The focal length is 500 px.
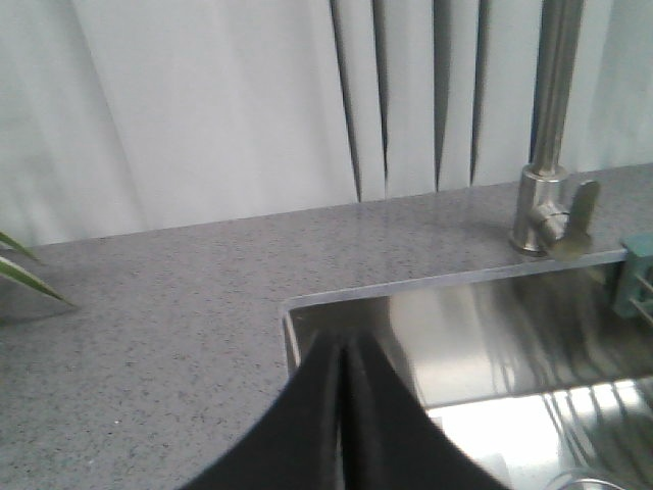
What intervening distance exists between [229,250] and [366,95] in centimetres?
24.7

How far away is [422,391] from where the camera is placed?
570 mm

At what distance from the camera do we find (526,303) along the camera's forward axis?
0.524m

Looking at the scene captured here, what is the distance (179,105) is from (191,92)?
0.069ft

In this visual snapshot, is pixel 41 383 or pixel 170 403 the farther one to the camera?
pixel 41 383

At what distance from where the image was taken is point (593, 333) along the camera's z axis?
564 mm

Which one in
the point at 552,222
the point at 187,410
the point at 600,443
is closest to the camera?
the point at 187,410

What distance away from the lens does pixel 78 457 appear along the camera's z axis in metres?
0.392

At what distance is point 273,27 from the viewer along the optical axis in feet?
1.797

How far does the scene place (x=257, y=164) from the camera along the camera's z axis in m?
0.630

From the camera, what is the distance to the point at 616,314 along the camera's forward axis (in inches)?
21.57

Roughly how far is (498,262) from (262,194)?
0.297 metres

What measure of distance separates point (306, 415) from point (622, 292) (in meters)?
0.557

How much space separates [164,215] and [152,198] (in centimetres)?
2.9

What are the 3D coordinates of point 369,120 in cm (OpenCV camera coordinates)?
(6.9, -12.9, 61.7)

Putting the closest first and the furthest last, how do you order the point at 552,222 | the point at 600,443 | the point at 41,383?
the point at 41,383 < the point at 552,222 < the point at 600,443

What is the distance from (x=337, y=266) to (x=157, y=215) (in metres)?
0.248

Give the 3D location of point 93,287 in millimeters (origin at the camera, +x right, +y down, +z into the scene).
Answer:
(-247, 69, 570)

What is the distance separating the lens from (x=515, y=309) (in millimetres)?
527

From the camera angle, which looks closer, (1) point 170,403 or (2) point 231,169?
(1) point 170,403

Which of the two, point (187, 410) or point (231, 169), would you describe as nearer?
point (187, 410)

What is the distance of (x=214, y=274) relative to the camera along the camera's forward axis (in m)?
0.567

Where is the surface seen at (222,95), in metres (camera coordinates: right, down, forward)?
(-0.104, -0.150, 0.579)
